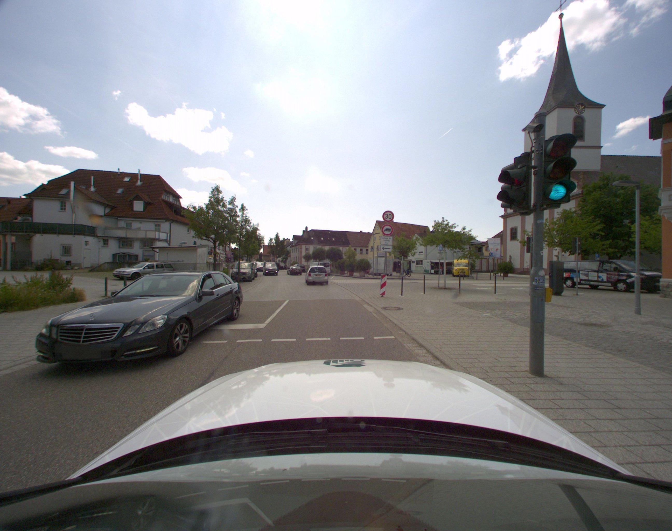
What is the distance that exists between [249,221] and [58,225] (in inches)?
894

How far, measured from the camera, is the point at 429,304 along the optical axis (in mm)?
9704

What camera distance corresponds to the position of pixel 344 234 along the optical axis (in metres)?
76.2

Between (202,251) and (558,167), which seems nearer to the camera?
(558,167)

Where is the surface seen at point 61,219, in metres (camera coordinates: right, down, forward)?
(-33.11, -5.14, 29.77)

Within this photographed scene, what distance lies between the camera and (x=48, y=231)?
26939 mm

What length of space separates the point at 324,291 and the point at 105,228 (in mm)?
32303

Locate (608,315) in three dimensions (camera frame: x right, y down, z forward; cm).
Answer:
(794, 152, 747)

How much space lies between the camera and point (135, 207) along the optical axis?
34.2 m

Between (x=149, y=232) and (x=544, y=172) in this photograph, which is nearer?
(x=544, y=172)

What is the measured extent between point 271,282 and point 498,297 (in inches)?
746

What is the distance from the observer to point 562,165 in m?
3.14

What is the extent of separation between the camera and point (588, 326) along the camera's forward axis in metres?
6.17

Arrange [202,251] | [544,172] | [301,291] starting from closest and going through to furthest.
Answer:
1. [544,172]
2. [301,291]
3. [202,251]

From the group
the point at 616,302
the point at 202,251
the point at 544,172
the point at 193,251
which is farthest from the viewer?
the point at 202,251

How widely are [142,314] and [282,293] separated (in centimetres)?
1068

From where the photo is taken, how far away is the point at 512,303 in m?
9.90

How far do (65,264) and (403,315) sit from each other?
37.4m

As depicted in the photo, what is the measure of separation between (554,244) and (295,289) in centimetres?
1796

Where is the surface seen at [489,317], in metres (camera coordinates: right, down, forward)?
(4.23, 1.50, 7.15)

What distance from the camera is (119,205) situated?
34.3m

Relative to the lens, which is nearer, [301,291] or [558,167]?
[558,167]

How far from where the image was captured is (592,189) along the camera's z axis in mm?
29976
